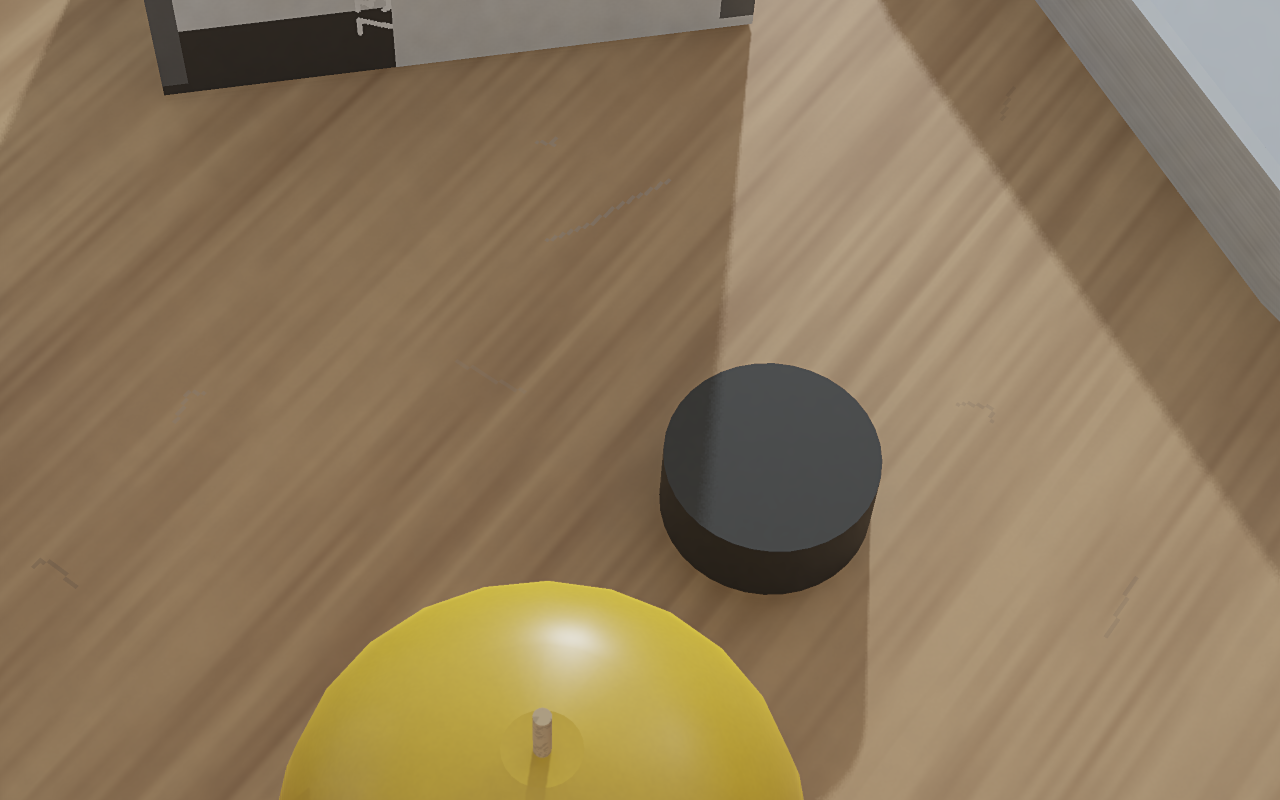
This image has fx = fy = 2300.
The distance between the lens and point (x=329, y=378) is 416 mm.
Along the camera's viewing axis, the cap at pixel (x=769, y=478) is 390 mm out.
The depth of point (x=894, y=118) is 453 mm.
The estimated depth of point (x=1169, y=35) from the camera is 432 mm.
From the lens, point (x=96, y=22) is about 459 mm away.
